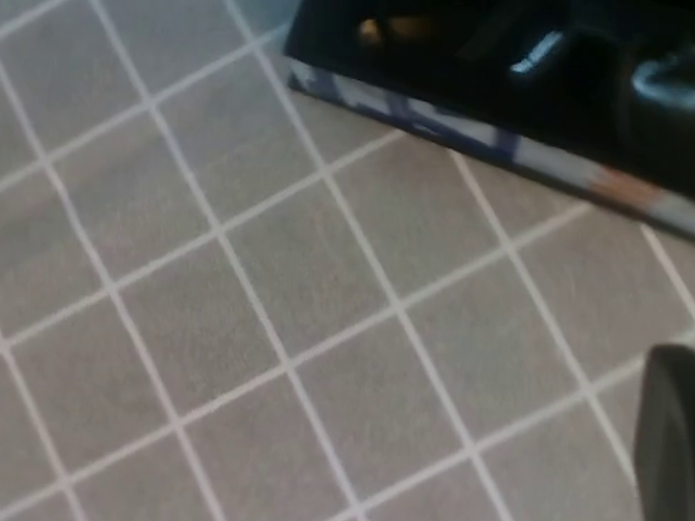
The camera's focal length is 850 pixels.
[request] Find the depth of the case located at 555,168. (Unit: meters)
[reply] 0.251 m
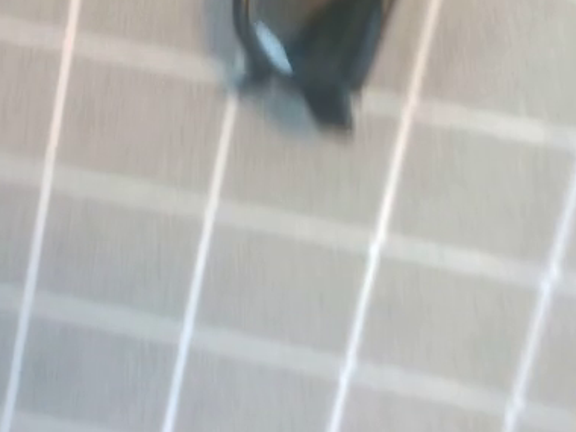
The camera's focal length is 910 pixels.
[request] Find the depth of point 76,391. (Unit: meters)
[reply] 0.272 m
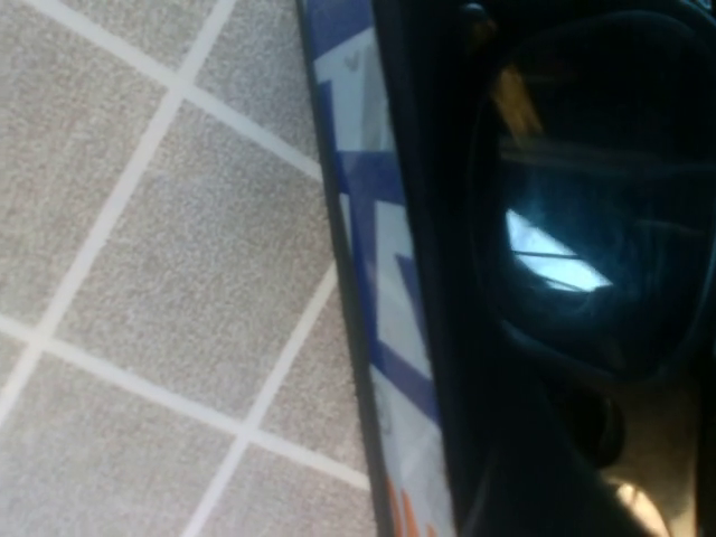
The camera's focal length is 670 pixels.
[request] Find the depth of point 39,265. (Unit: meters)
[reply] 0.110 m
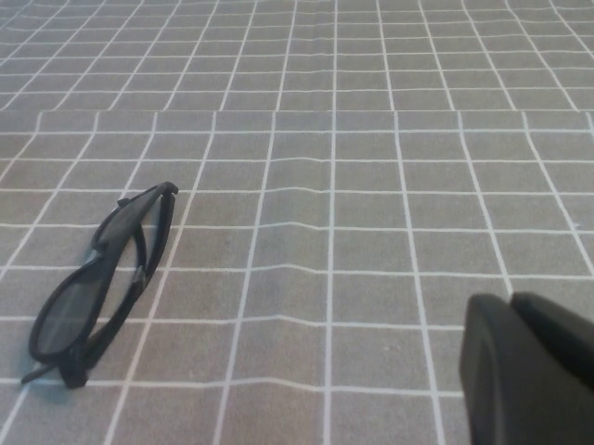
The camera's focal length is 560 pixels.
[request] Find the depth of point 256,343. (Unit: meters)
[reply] 0.285 m
